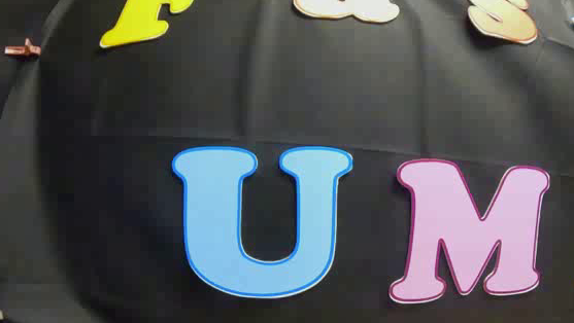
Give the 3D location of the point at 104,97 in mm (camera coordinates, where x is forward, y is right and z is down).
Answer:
(733, -458, -200)

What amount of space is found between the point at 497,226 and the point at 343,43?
0.617 m

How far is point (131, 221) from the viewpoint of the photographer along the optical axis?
0.664 metres

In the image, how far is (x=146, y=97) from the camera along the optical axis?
2.388 feet

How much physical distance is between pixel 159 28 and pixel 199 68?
0.678 feet

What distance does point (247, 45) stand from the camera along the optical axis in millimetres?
755

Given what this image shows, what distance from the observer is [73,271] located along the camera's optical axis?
64.0 cm

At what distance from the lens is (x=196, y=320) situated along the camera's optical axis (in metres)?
0.641

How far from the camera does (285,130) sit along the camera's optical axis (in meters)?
0.708

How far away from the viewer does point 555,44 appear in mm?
766

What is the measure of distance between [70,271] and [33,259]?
10.7cm

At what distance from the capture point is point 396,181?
685 millimetres

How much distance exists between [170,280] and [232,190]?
0.265 meters

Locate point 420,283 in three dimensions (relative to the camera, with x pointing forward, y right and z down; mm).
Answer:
(627, 292, 295)

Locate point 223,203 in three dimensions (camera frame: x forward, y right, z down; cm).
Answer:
(66.1, -13.2, 9.5)

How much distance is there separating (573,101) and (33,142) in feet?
5.094

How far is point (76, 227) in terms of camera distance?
663 millimetres

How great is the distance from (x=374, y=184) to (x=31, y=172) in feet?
2.797
